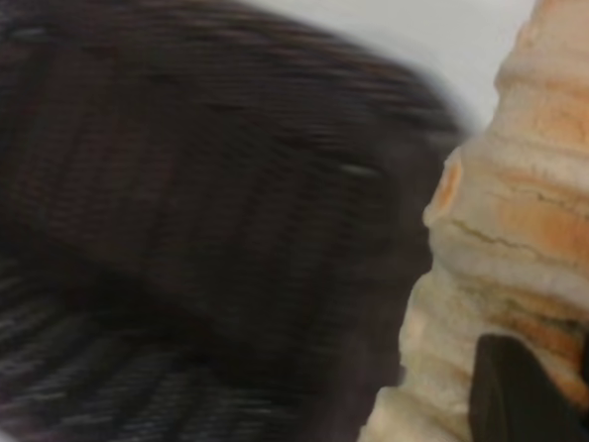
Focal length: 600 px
The z-distance from the camera to the blurred basket near (183, 186) is 32.5cm.
The z-distance from the camera to pixel (186, 133) is 32.8cm.
The z-distance from the camera to pixel (3, 245) is 35.2cm.
